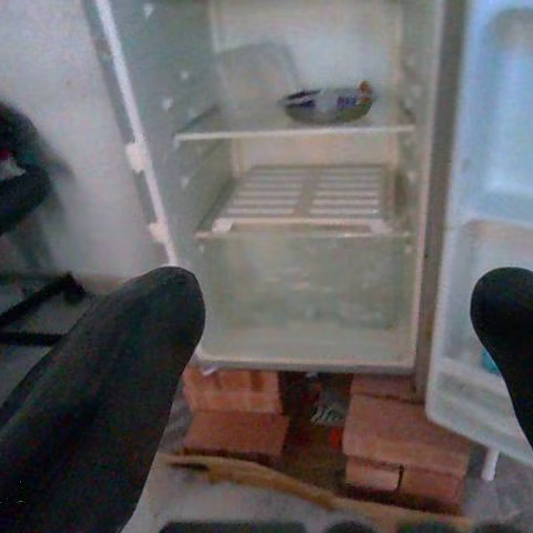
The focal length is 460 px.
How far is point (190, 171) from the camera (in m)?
0.75
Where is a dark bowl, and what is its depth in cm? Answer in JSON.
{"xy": [327, 104], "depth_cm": 69.1}
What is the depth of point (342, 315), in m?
0.89
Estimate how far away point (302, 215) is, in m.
0.78
